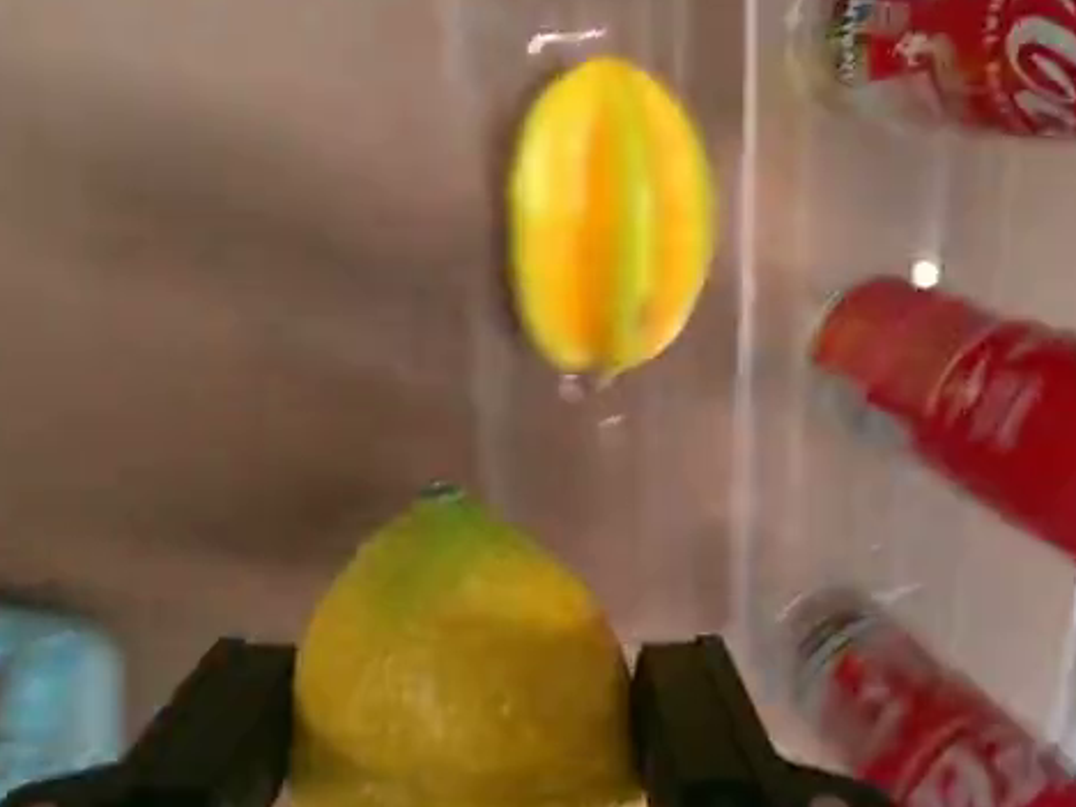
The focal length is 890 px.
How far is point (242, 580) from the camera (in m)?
0.344
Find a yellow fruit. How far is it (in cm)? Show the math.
Location: (463, 782)
Edge pixels: (297, 706), (626, 706)
Size in the image = 626 - 297 = 329 px
True size ≈ 4.7 cm
Depth = focal length * true size / size in the image = 890 * 4.7 / 329 = 12.7 cm
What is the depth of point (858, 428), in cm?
27.8
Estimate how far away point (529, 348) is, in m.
0.350
